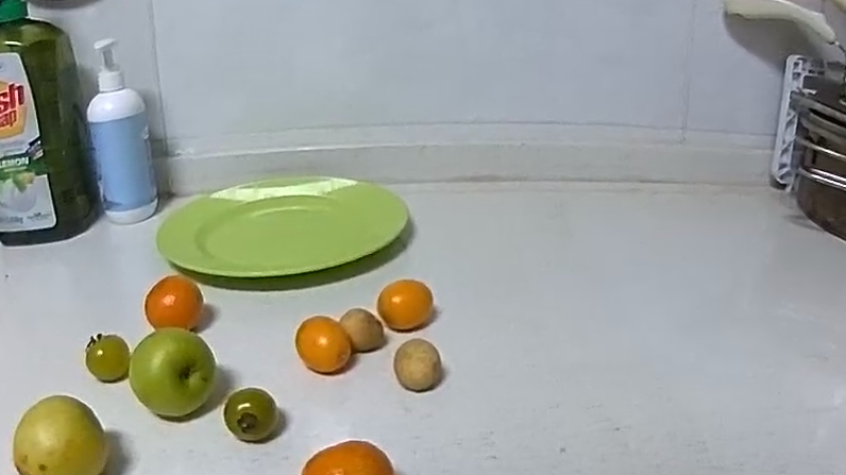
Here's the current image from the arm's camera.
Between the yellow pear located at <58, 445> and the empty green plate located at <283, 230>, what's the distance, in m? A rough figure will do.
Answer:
They're about 0.34 metres apart.
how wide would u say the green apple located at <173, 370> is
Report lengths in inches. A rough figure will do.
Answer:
The green apple located at <173, 370>: about 2 inches.
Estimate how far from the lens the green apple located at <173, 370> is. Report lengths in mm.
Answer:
Looks like 335 millimetres.
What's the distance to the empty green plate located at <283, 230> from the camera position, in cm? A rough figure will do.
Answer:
Around 58 centimetres.
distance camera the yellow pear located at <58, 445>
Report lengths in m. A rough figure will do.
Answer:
Looks like 0.28 metres.
